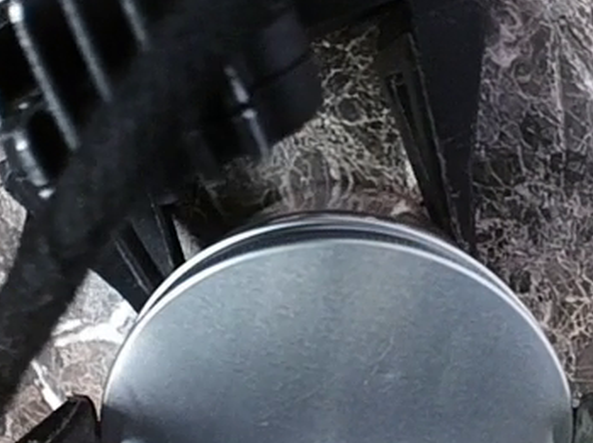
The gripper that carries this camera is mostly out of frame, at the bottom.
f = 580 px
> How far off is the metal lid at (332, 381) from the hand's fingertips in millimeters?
About 13 mm.
